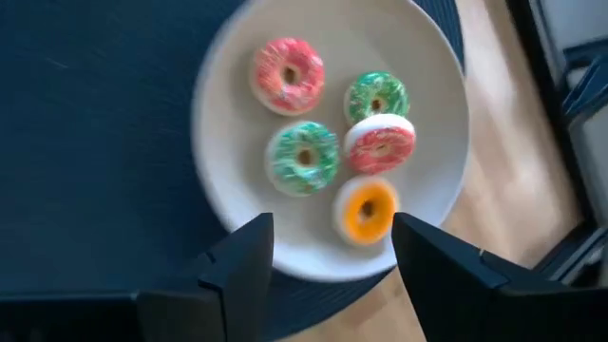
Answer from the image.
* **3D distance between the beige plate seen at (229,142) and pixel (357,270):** 12.1 cm
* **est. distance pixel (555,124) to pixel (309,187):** 27.5 cm
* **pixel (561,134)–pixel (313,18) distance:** 28.0 cm
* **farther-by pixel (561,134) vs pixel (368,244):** 9.1 cm
